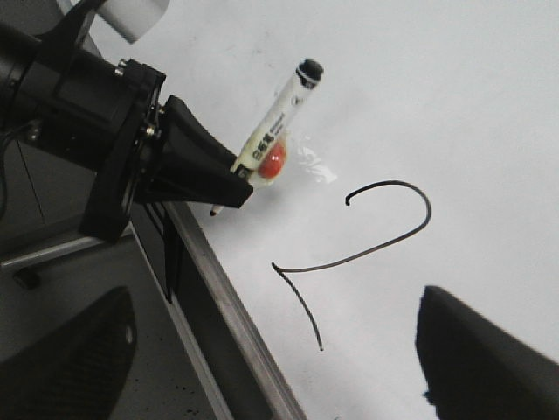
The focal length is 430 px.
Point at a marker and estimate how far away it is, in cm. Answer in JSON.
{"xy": [307, 76], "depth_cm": 23.3}
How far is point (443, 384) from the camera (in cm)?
9.5
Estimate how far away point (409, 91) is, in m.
0.32
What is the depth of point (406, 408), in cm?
26.6
